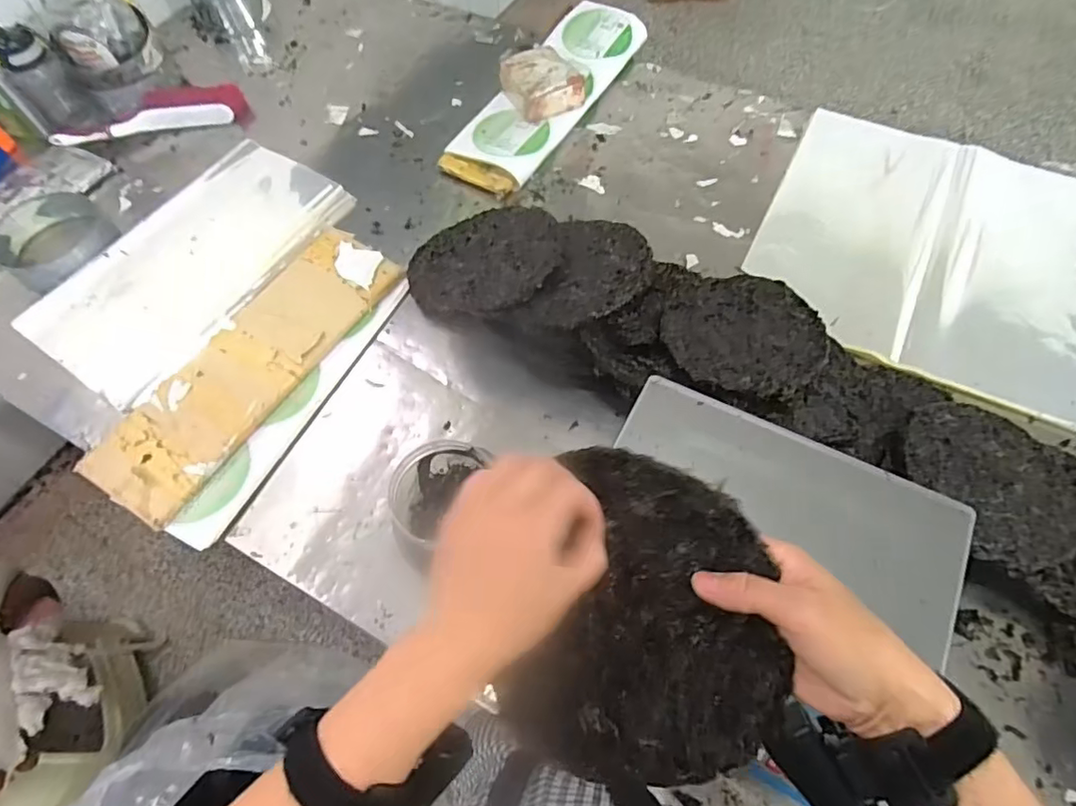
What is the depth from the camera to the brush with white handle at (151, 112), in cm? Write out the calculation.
Edges: (51, 134), (250, 108)
Real size across the line of sight ≈ 40.6 cm
Apparent size = sqrt((250 - 51)^2 + (134 - 108)^2) = 201 px
Focal length ≈ 580 px
Distance from the camera = focal length * real size / apparent size = 580 * 40.6 / 201 = 117.2 cm
